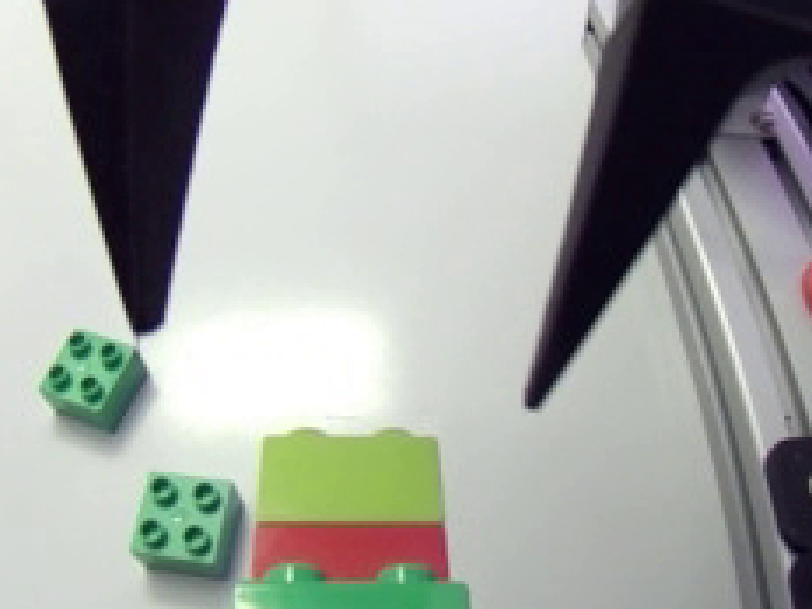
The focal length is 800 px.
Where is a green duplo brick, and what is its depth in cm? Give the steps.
Position in the image: (190, 505)
Edges: (177, 568), (194, 479)
Span in pixels = √((194 − 177)² + (568 − 479)²) = 91 px
Actual span ≈ 3.1 cm
Depth = focal length × actual span / span in pixels = 800 × 3.1 / 91 = 27.3 cm
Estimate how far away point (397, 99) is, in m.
0.390
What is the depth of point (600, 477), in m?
0.286
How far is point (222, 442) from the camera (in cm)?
30.4
